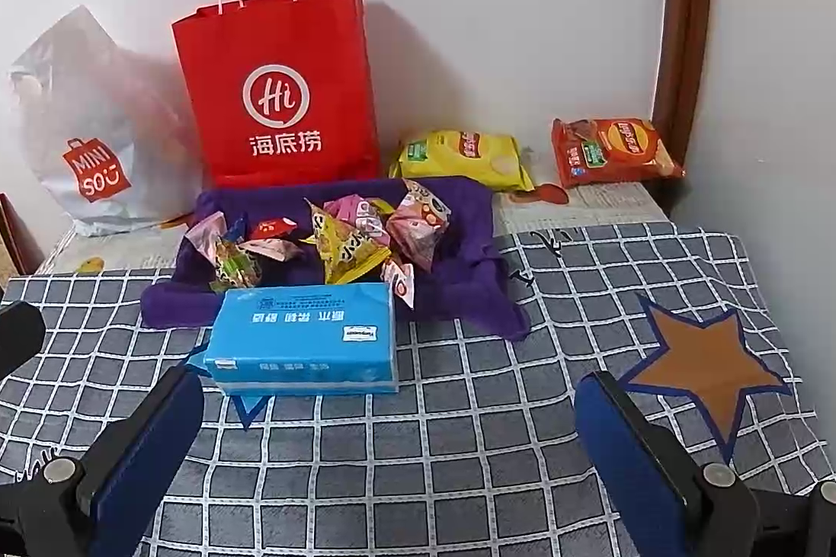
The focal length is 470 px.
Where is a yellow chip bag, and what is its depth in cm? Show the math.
Pixel: (488, 159)
Endpoints: (400, 153), (521, 164)
Span in pixels = √((521 - 400)² + (164 - 153)²) = 121 px
Actual span ≈ 16.6 cm
Distance = focal length × actual span / span in pixels = 470 × 16.6 / 121 = 64.5 cm
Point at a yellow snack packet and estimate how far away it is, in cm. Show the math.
Pixel: (348, 251)
Endpoints: (324, 274), (351, 226)
Span in pixels = √((351 - 324)² + (274 - 226)²) = 55 px
Actual span ≈ 5.2 cm
Distance = focal length × actual span / span in pixels = 470 × 5.2 / 55 = 44.4 cm
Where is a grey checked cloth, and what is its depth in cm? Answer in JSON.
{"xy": [305, 555], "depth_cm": 27.2}
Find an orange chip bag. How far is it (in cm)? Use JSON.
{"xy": [628, 148], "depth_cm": 62.1}
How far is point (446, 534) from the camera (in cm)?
28.1
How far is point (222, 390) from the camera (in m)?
0.387
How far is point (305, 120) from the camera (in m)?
0.570
